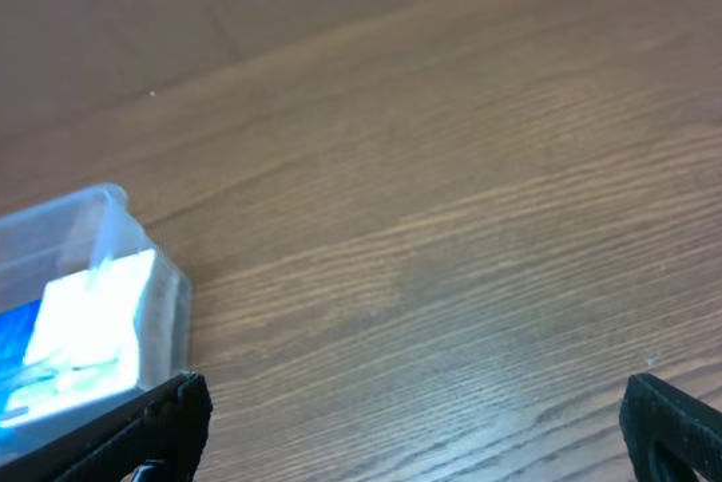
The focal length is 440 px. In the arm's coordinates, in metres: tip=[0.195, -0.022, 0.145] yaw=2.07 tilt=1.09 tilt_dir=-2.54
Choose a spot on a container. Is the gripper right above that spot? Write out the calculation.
Container: pixel (87, 289)
Going straight down, the gripper lands: below the picture
Gap right in the picture ≈ -0.253 m
Gap up in the picture ≈ 0.122 m
Picture right, in the arm's axes = (cos(yaw), sin(yaw)) = (cos(2.07), sin(2.07)) = (-0.479, 0.878)
Picture up, in the arm's axes = (-sin(yaw), cos(yaw)) = (-0.878, -0.479)
Move = gap right · picture right + gap up · picture up = -0.253 · (-0.479, 0.878) + 0.122 · (-0.878, -0.479) = (0.014, -0.281) m
New position = tip + move = (0.195, -0.022) + (0.014, -0.281) = (0.209, -0.303) m
Distance to move = √(0.014² + (-0.281)²) = 0.281 m
Lined up (within 0.02 m)? 0.281 ≥ 0.02, so no
